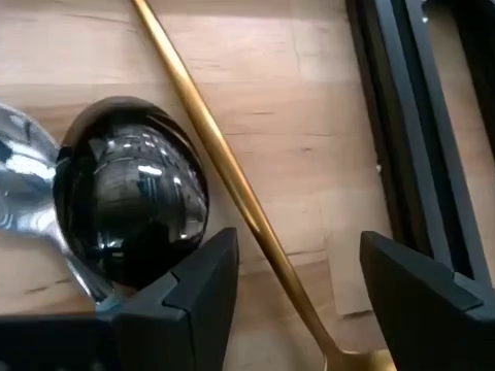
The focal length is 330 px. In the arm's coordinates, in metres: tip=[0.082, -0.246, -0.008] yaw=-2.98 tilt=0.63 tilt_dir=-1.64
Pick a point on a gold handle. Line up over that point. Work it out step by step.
Gold handle: pixel (238, 201)
Spot straight below the gripper: (305, 242)
Gap right in the image ≈ -0.023 m
Gap up in the image ≈ 0.013 m
Image right, in the arm's axes = (cos(yaw), sin(yaw)) = (cos(-2.98), sin(-2.98)) = (-0.987, -0.161)
Image up, in the arm's axes = (-sin(yaw), cos(yaw)) = (0.161, -0.987)
Move = gap right · image right + gap up · image up = -0.023 · (-0.987, -0.161) + 0.013 · (0.161, -0.987) = (0.025, -0.009) m
Goal = tip + move = (0.082, -0.246) + (0.025, -0.009) = (0.107, -0.255) m
Length of the move = √(0.025² + (-0.009)²) = 0.027 m
Lined up before the move (within 0.02 m)? 0.027 ≥ 0.02, so no
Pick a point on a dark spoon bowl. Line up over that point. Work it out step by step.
Dark spoon bowl: pixel (130, 206)
Spot straight below the gripper: (305, 242)
Gap right in the image ≈ -0.052 m
Gap up in the image ≈ 0.008 m
Image right, in the arm's axes = (cos(yaw), sin(yaw)) = (cos(-2.98), sin(-2.98)) = (-0.987, -0.161)
Image up, in the arm's axes = (-sin(yaw), cos(yaw)) = (0.161, -0.987)
Move = gap right · image right + gap up · image up = -0.052 · (-0.987, -0.161) + 0.008 · (0.161, -0.987) = (0.053, 0.000) m
Goal = tip + move = (0.082, -0.246) + (0.053, 0.000) = (0.135, -0.246) m
Length of the move = √(0.053² + 0.000²) = 0.053 m
Lined up before the move (within 0.02 m)? 0.053 ≥ 0.02, so no
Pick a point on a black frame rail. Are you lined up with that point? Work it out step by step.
Black frame rail: pixel (430, 134)
Spot straight below the gripper: (305, 242)
Gap right in the image ≈ 0.044 m
Gap up in the image ≈ 0.037 m
Image right, in the arm's axes = (cos(yaw), sin(yaw)) = (cos(-2.98), sin(-2.98)) = (-0.987, -0.161)
Image up, in the arm's axes = (-sin(yaw), cos(yaw)) = (0.161, -0.987)
Move = gap right · image right + gap up · image up = 0.044 · (-0.987, -0.161) + 0.037 · (0.161, -0.987) = (-0.037, -0.044) m
Goal = tip + move = (0.082, -0.246) + (-0.037, -0.044) = (0.045, -0.290) m
Length of the move = √((-0.037)² + (-0.044)²) = 0.057 m
Lined up (within 0.02 m)? 0.057 ≥ 0.02, so no
